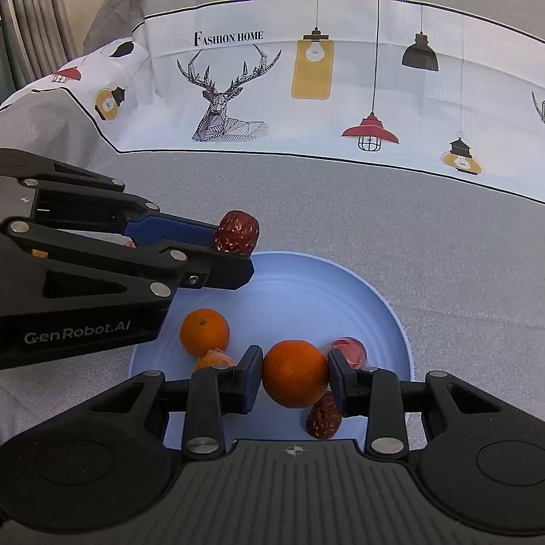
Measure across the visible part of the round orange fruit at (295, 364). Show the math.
Real size ≈ 3.2 cm
Endpoints: (295, 340), (295, 408)
Apparent size = 408 - 340 = 68 px
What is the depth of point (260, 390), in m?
0.212
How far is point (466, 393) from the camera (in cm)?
7.6
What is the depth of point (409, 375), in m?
0.192
